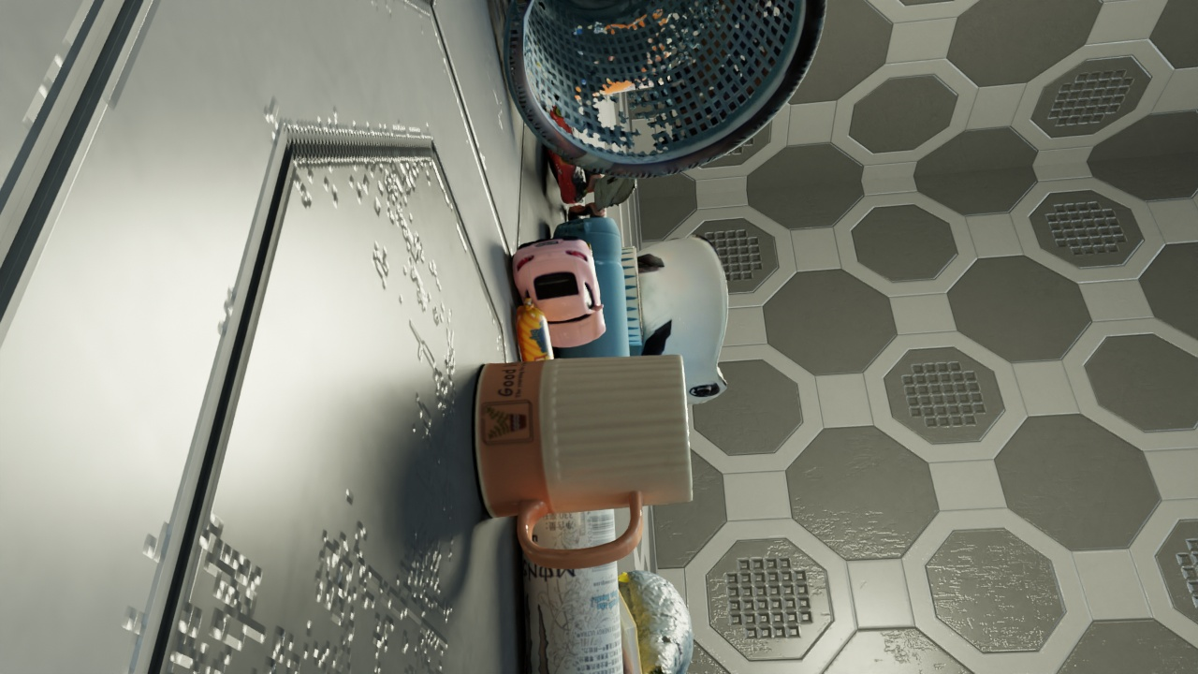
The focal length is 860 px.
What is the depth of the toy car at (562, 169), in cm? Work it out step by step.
Edges: (550, 110), (578, 202)
Physical size ≈ 8.6 cm
Size in pixels = √((578 - 550)² + (202 - 110)²) = 96 px
Distance from the camera = focal length · physical size / size in pixels = 860 · 8.6 / 96 = 77.0 cm
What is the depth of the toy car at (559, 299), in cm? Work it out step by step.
Edges: (547, 239), (569, 348)
Physical size ≈ 7.6 cm
Size in pixels = √((569 - 547)² + (348 - 239)²) = 111 px
Distance from the camera = focal length · physical size / size in pixels = 860 · 7.6 / 111 = 58.9 cm
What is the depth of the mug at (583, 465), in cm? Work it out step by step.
Edges: (475, 458), (691, 460)
Physical size ≈ 11.3 cm
Size in pixels = √((691 - 475)² + (460 - 458)²) = 216 px
Distance from the camera = focal length · physical size / size in pixels = 860 · 11.3 / 216 = 45.0 cm
